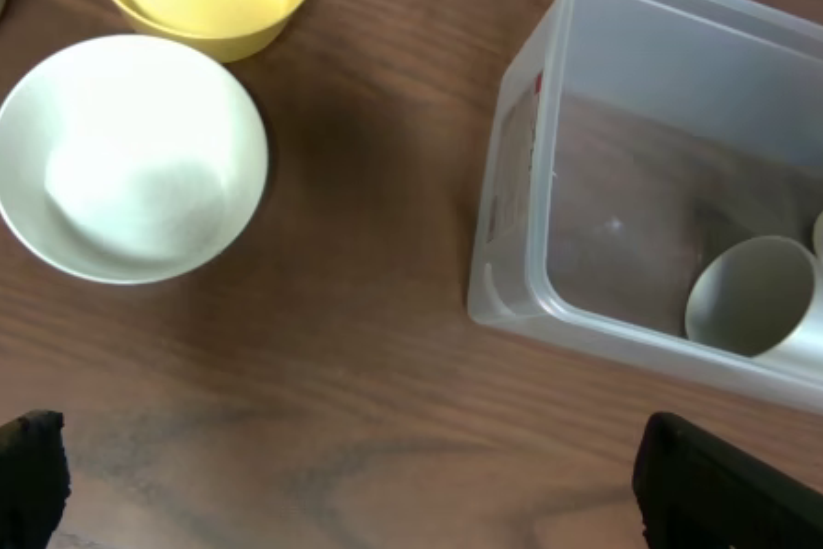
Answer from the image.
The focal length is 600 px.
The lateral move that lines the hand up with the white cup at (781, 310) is 24.1 centimetres to the right.
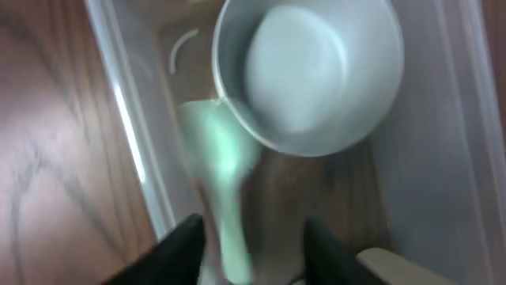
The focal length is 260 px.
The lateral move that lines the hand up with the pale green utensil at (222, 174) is 2.4 centimetres to the left.
